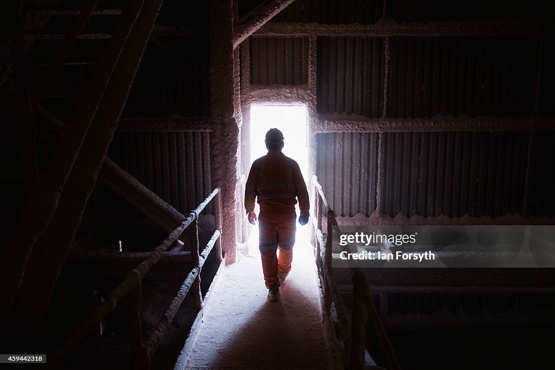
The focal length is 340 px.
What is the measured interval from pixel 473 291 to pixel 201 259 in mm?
5529

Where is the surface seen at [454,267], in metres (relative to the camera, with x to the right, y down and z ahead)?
(3.43, 1.60, 6.51)

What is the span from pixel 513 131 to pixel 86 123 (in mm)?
7614

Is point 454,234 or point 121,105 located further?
point 454,234

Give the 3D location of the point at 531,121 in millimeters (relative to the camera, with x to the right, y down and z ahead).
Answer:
(5111, -1285, 6742)

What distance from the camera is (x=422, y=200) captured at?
7.13 meters

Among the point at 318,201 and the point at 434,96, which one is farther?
the point at 434,96

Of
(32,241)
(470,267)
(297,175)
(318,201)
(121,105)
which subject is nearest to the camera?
(32,241)

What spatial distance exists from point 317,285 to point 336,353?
1.40 m

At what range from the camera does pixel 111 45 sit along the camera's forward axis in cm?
295

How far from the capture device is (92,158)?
274 centimetres

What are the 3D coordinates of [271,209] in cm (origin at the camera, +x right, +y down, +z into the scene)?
(-8, 31, 421)

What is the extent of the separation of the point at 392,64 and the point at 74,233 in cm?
631

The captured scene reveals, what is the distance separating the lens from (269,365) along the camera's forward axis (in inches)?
121

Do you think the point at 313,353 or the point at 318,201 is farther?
the point at 318,201

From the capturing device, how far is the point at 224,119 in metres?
5.35

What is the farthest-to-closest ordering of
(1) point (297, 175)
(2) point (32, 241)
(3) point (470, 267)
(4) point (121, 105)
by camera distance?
(3) point (470, 267)
(1) point (297, 175)
(4) point (121, 105)
(2) point (32, 241)

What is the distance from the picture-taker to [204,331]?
3.58 m

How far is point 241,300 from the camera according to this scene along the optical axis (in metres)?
4.21

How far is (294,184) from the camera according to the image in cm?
424

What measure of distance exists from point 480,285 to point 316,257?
3.69m

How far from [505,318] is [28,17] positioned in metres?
9.75

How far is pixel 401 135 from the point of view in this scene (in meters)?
6.93
